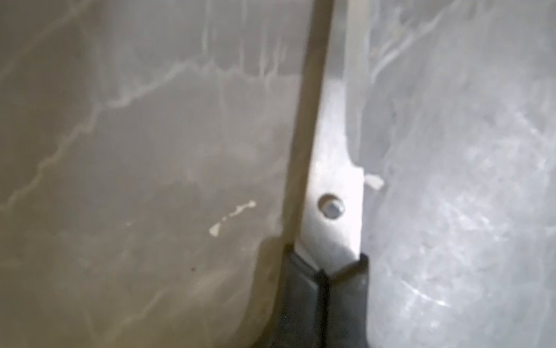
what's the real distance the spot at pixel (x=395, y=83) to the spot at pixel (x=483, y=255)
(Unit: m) around 0.040 metres
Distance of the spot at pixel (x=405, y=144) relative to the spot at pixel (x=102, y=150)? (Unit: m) around 0.059 metres
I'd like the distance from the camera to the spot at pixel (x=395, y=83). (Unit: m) around 0.069 metres
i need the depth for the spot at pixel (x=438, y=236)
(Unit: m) around 0.075 metres
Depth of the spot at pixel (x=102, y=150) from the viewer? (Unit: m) around 0.073 metres
